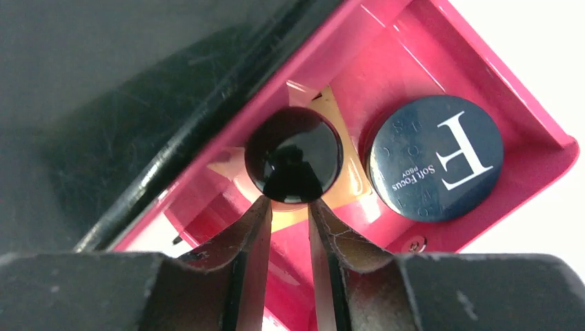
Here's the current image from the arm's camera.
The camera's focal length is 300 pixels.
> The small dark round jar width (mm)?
Close to 63 mm.
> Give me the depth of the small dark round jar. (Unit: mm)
It's about 143 mm away.
